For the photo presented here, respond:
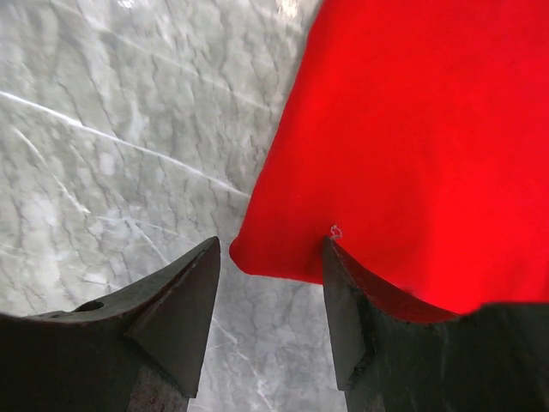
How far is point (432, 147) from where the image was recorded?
15.8 cm

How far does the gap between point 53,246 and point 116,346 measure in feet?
0.432

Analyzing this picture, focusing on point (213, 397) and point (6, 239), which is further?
point (213, 397)

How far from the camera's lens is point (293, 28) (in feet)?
0.454

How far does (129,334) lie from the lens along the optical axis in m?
0.063

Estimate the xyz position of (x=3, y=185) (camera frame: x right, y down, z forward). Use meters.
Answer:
(-0.125, -0.008, 0.149)

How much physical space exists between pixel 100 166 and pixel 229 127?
0.199 ft

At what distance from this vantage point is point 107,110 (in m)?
0.142

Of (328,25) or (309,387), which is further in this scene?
(309,387)

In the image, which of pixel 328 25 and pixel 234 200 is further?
pixel 234 200

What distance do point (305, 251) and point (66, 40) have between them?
0.136m

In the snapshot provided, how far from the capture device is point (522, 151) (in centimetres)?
16.4

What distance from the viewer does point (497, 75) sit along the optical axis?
0.493 feet

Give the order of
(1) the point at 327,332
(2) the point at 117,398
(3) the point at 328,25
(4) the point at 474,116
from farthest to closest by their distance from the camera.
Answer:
(1) the point at 327,332
(4) the point at 474,116
(3) the point at 328,25
(2) the point at 117,398

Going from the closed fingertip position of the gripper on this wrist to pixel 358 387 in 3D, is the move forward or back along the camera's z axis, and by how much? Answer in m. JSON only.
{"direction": "back", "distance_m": 0.072}

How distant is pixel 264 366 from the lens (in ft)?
0.666

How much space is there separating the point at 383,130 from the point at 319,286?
0.089 m

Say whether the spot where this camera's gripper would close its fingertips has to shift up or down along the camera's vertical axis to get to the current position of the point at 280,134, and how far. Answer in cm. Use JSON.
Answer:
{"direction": "up", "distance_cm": 5.0}

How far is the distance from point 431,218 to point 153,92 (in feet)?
0.471

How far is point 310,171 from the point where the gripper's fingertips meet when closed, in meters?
0.039

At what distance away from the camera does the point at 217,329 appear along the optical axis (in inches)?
7.46

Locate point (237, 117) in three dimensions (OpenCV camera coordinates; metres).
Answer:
(-0.020, -0.038, 0.149)

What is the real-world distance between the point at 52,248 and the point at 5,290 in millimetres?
36

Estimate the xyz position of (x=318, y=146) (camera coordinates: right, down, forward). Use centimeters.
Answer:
(1.7, -2.6, 15.3)

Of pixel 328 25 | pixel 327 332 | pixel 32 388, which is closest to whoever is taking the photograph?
pixel 32 388

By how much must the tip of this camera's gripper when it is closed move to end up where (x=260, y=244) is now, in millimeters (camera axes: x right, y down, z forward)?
(-5, 1, 14)

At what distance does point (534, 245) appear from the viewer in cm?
18.2
